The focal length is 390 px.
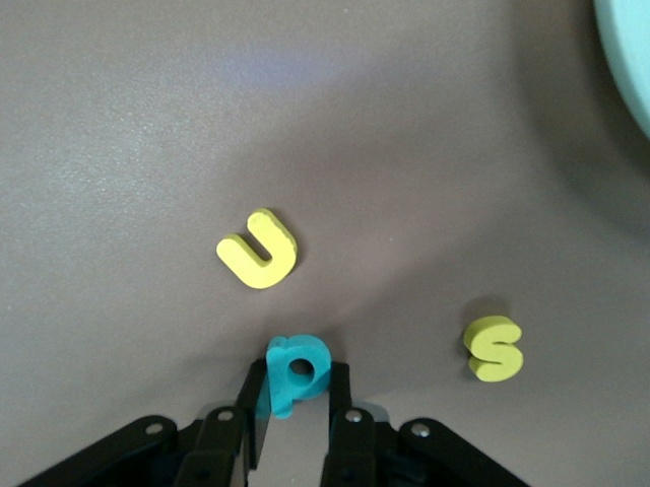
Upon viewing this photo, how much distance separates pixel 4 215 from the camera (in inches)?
5.54

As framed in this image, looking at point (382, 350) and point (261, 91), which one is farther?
point (382, 350)

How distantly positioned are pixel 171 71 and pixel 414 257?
0.107 m

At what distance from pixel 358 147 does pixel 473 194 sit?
0.149 feet

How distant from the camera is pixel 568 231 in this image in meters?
0.146

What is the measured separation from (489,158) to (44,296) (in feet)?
0.568

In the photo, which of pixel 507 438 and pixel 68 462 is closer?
pixel 68 462

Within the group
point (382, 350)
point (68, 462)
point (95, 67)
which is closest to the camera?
point (68, 462)

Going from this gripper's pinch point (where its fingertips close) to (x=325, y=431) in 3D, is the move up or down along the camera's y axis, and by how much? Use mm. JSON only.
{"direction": "down", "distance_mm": 19}

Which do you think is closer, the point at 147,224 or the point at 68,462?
the point at 68,462

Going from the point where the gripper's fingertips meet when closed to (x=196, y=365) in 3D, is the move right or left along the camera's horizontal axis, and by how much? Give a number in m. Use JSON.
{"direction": "left", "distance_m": 0.042}

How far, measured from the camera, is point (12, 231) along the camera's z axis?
0.142m

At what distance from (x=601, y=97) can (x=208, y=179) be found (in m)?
0.139

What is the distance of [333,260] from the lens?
147 mm

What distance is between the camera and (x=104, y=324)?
15.2 cm

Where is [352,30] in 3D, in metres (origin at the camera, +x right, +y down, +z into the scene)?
(0.008, -0.071, 0.129)

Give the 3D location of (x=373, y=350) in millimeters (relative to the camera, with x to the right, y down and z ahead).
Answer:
(18, 42, 157)

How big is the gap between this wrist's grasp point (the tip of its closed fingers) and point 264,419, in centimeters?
2.2

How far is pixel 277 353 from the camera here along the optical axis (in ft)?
0.479

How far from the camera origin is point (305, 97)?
5.25 inches

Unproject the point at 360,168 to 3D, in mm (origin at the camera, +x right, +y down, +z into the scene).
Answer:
(12, -27, 140)

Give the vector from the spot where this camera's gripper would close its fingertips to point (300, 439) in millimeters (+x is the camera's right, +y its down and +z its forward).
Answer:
(-1, 23, 3)

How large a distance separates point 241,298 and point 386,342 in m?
0.060

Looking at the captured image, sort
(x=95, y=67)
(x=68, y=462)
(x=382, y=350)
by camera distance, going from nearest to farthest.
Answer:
(x=68, y=462) → (x=95, y=67) → (x=382, y=350)

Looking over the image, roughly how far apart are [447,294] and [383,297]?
2.5 cm

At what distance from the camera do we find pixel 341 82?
0.434 ft

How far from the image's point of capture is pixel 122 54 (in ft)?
0.423
